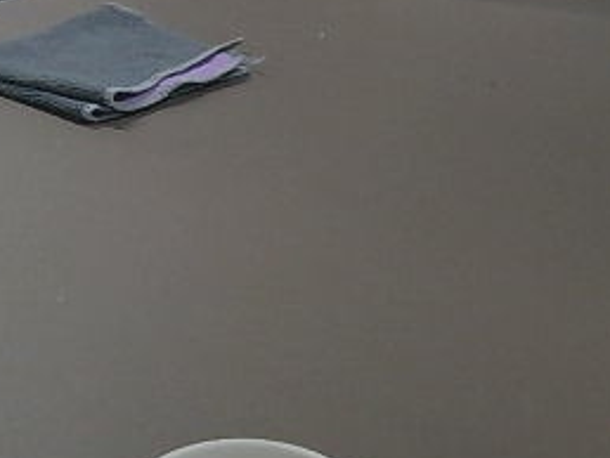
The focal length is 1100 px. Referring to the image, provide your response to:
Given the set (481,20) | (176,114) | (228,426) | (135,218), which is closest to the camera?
(228,426)

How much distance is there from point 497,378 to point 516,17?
413 millimetres

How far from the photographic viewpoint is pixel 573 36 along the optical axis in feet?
2.248

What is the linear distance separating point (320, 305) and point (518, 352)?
0.068 meters

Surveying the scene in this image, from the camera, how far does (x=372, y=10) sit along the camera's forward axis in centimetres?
73.2

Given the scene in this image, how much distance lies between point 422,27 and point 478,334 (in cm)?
35.6

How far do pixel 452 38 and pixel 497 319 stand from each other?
0.325m

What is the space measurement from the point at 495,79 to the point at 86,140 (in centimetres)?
22.8

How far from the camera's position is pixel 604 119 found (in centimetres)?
56.1

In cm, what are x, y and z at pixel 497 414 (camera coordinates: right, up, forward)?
(5.6, -5.5, 33.8)

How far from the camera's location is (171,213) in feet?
1.483

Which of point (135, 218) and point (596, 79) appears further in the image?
point (596, 79)

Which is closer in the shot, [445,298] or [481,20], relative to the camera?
[445,298]

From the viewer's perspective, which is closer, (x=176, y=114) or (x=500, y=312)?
(x=500, y=312)

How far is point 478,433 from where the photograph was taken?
33.0 centimetres

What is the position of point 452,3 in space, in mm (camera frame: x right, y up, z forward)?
(96, 149, 747)

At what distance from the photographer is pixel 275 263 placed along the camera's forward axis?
41.6 cm

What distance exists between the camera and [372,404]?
1.112 ft

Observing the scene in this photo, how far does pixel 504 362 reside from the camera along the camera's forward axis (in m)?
0.364

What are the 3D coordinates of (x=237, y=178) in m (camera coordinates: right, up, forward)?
(-0.030, 0.022, 0.486)

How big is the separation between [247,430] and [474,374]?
0.078 meters

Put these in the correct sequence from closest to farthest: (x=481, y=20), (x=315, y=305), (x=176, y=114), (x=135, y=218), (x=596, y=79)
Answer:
1. (x=315, y=305)
2. (x=135, y=218)
3. (x=176, y=114)
4. (x=596, y=79)
5. (x=481, y=20)

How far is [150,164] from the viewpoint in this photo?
496 mm
